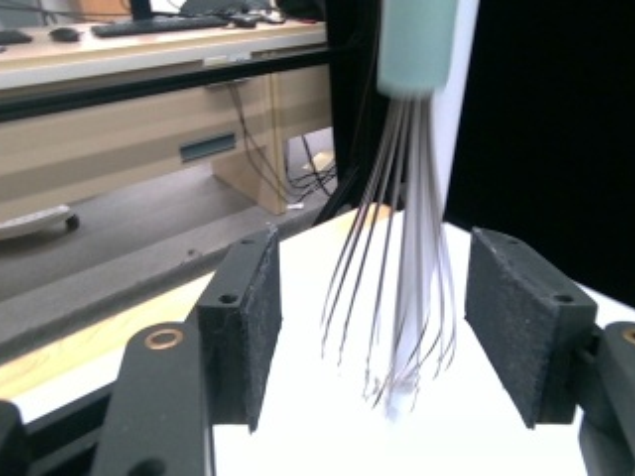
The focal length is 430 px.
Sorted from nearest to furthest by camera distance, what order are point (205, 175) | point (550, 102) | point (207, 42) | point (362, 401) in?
point (362, 401), point (550, 102), point (207, 42), point (205, 175)

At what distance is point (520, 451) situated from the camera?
0.325m

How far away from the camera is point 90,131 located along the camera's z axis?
1.362m

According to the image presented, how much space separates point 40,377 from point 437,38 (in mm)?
480

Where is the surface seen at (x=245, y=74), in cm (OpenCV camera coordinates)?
(-19.8, -45.0, 118.9)

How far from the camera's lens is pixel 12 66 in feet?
3.676

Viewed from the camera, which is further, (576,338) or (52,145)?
(52,145)

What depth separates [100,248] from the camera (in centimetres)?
179.3

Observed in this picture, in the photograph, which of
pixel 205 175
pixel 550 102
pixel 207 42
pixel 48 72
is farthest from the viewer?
pixel 205 175

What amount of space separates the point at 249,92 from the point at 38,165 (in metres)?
0.737

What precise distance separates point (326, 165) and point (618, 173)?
161.1 centimetres

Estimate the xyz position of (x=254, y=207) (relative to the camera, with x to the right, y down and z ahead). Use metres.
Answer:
(-0.294, -0.145, 2.056)

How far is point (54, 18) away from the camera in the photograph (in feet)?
5.771

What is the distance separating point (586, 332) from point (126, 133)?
155.9 cm

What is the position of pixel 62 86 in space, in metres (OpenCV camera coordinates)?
(-0.698, -0.416, 1.193)

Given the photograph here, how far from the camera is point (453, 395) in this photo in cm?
36.8

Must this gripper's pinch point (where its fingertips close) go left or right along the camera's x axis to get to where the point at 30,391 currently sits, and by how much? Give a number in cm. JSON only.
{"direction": "left", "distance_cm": 27.0}

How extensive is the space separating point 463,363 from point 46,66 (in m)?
1.272

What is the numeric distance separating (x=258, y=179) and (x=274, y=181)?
4.04 inches

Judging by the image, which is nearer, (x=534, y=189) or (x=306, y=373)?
(x=306, y=373)

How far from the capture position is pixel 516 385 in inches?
3.26

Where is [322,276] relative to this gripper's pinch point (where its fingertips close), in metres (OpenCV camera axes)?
(-0.006, 0.039, 0.404)

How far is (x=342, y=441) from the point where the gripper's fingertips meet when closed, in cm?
27.2

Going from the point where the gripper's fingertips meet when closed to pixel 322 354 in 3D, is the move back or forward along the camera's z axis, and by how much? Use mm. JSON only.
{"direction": "forward", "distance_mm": 295}

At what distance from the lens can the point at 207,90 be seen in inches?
60.04

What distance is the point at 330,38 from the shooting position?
1.380 meters

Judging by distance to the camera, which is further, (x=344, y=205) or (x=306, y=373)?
(x=344, y=205)
